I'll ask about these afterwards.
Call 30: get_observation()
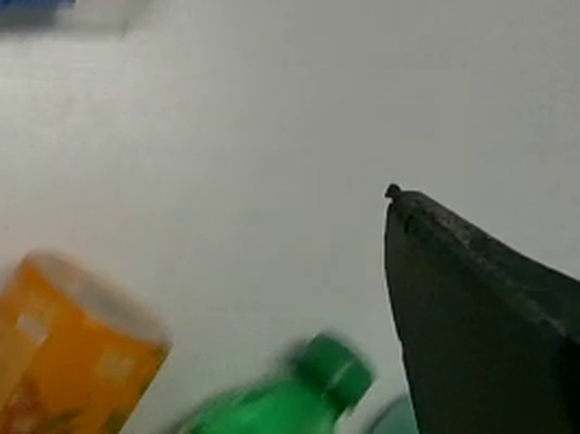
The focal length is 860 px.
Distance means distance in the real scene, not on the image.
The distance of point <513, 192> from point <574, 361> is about 362mm.
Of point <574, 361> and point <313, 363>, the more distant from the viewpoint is point <313, 363>.
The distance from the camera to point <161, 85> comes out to 365mm.
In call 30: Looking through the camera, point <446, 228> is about 125mm away.
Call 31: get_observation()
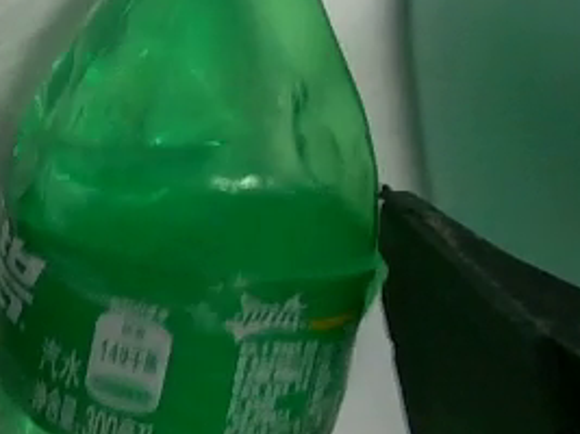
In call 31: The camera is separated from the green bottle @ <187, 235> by 115mm.
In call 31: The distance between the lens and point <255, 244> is 117mm.
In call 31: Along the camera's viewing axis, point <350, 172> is 130mm out.
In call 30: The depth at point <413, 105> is 415mm.
